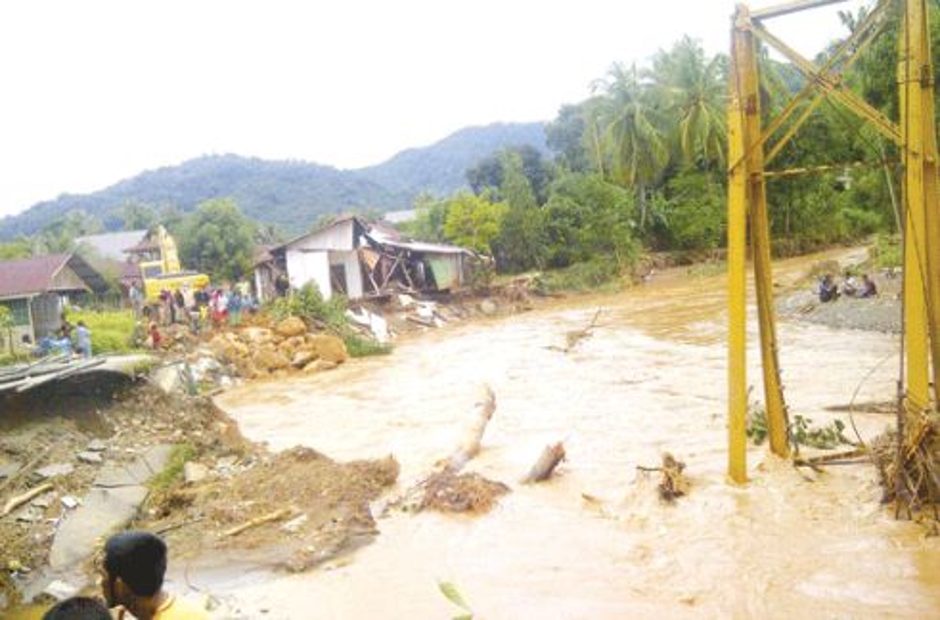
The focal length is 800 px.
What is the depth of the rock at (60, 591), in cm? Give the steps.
Opposite edges: (45, 586), (75, 594)
True size ≈ 27.6 cm
Size in the image = sqrt((75 - 45)^2 + (594 - 586)^2) = 31 px
Distance = focal length * true size / size in the image = 800 * 27.6 / 31 = 712.3 cm
